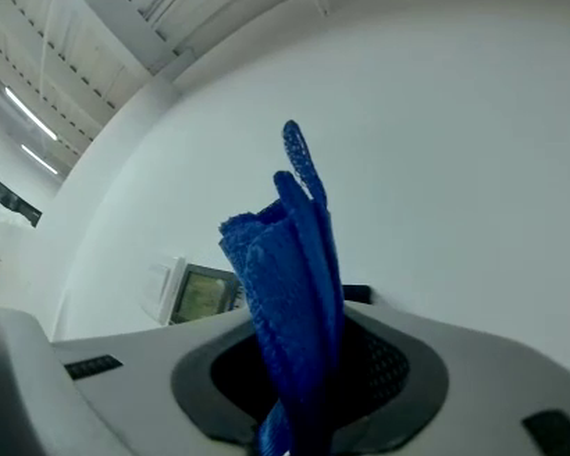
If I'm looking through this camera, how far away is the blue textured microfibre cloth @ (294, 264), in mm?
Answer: Roughly 78 millimetres from the viewpoint.
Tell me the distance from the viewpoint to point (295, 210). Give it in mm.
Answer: The camera is 82 millimetres from point (295, 210).
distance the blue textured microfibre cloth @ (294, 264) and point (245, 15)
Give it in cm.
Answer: My estimate is 191.1 centimetres.
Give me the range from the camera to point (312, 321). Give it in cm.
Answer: It's 7.9 centimetres away.
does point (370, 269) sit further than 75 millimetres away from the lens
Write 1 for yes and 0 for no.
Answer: 1
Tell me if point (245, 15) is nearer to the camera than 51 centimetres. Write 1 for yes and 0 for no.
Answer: 0
